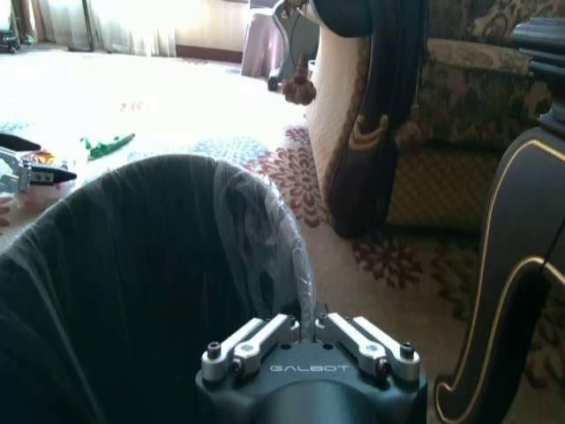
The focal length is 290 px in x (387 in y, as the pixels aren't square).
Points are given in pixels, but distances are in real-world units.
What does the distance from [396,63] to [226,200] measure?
0.678 meters

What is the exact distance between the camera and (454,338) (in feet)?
2.232

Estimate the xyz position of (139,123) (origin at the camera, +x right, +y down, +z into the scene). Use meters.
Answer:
(-0.765, -0.374, 1.507)

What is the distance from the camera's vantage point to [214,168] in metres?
0.224

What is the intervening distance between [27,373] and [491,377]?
550 mm

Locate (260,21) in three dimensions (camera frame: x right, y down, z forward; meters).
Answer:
(-0.219, -1.316, 2.561)

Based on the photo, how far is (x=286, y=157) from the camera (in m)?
1.362

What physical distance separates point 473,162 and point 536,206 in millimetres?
553

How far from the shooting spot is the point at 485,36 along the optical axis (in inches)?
42.72

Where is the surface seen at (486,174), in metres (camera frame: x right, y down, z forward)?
(0.610, -0.099, 0.867)

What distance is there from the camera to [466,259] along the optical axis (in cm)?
91.3

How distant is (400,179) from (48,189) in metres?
1.085

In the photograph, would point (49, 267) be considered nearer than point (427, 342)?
Yes

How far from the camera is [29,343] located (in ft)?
0.606

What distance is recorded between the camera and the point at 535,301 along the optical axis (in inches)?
15.25

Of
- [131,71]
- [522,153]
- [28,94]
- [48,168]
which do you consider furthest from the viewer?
[131,71]

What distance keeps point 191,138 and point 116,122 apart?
422 mm

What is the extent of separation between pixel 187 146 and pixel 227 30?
6.977 ft

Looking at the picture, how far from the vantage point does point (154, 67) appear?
2533mm

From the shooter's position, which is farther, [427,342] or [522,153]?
[427,342]

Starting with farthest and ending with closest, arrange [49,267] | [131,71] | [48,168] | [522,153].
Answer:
[131,71]
[48,168]
[522,153]
[49,267]

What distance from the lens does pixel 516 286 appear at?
1.293 ft

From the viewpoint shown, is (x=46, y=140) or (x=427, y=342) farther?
(x=46, y=140)
